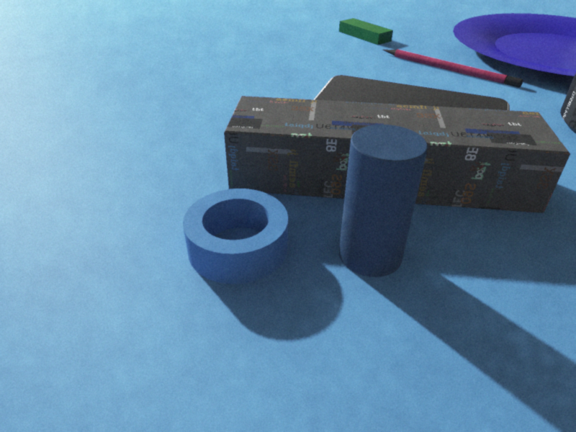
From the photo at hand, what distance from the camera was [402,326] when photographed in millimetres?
189

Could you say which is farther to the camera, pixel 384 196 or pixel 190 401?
pixel 384 196

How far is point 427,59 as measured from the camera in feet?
1.424

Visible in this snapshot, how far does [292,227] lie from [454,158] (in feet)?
0.304

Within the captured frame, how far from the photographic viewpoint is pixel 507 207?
25.2cm

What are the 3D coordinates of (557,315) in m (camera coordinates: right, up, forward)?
(0.117, -0.043, 0.195)

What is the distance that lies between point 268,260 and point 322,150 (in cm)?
7.2

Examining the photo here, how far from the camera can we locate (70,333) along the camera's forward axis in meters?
0.185

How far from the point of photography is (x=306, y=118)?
0.255 metres

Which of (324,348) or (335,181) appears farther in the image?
(335,181)

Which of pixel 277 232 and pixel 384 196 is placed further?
pixel 277 232

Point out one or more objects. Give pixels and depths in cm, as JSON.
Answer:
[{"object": "block", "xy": [366, 31], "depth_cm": 49.1}, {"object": "pen", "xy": [457, 68], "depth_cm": 41.9}]

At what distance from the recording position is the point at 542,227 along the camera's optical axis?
0.242 meters

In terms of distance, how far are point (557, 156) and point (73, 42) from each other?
18.64 inches

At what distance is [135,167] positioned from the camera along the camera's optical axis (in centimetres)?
28.6

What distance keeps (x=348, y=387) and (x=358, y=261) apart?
0.060 m

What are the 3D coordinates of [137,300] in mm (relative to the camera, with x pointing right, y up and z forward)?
(-67, -37, 199)

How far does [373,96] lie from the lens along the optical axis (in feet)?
1.171
